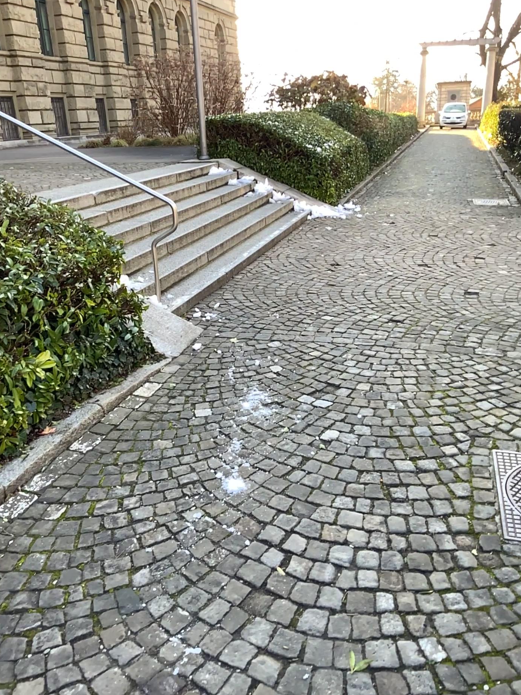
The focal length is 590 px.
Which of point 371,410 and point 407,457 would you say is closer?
point 407,457

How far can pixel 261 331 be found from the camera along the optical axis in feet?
15.6

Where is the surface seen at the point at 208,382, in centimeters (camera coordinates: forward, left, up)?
(392, 34, -23)

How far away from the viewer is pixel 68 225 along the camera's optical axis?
3.98m

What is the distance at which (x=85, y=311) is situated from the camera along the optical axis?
3.60 m

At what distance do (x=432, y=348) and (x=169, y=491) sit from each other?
2.34 meters

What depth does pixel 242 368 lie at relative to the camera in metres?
4.11

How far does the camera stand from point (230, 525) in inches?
98.8

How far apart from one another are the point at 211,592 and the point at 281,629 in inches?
11.9

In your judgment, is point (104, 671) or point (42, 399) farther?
point (42, 399)

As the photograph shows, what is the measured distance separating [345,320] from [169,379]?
1677 mm

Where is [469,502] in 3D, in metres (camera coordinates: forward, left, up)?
(2.60, -0.91, -0.68)

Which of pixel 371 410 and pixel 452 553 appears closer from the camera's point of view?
pixel 452 553

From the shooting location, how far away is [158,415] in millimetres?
3496

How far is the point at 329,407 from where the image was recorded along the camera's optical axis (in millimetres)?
3498

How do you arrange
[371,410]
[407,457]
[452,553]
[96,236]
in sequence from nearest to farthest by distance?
[452,553]
[407,457]
[371,410]
[96,236]

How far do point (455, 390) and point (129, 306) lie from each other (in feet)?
7.20

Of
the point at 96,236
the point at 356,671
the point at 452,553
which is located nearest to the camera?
the point at 356,671

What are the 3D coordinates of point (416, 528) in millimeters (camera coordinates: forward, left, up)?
(2451, -639, -742)

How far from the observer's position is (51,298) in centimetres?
339

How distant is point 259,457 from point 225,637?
44.0 inches

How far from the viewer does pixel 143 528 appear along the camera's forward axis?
253 centimetres

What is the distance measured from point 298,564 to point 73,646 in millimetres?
833
